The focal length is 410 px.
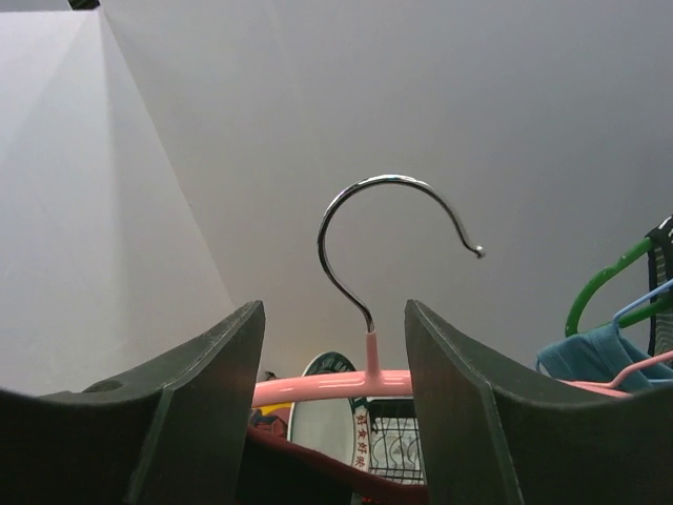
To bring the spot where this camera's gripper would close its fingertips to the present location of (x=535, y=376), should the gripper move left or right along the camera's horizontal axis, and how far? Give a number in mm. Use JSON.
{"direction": "right", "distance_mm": 41}

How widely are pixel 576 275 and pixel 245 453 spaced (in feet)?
2.200

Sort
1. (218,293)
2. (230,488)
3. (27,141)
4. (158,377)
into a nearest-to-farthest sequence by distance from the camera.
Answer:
(158,377)
(230,488)
(27,141)
(218,293)

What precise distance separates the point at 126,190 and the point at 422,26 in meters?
0.660

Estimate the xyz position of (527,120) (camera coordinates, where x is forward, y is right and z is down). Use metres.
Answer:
(0.616, 0.286, -0.205)

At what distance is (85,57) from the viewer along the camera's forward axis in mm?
816

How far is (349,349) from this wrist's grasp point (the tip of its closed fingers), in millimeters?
870

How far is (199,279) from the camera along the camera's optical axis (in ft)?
3.333

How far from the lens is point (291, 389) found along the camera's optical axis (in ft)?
0.541

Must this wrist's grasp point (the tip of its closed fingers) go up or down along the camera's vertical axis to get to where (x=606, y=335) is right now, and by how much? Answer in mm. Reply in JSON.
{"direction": "down", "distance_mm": 47}

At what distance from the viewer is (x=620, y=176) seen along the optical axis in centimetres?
59.3

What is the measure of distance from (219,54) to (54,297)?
1.795ft

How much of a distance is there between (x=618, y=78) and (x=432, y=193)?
0.997 ft

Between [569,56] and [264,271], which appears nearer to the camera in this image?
[569,56]

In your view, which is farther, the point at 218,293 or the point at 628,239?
the point at 218,293

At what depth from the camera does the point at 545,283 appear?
713 millimetres

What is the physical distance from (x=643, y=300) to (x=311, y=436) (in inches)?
14.29

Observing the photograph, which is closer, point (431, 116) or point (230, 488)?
point (230, 488)

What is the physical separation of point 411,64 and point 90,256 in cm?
69.0

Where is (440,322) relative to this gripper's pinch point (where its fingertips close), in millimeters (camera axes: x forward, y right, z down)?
(-30, 31, 0)

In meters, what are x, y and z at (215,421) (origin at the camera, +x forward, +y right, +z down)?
(0.091, -0.027, 0.036)

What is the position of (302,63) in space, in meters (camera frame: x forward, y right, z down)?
(0.725, -0.061, -0.341)

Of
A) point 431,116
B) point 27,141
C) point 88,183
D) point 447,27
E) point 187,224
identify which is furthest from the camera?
point 187,224

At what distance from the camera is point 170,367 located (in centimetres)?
8.5

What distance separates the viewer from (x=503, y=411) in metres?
0.060

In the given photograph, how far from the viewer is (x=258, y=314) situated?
0.138m

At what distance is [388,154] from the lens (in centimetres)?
73.2
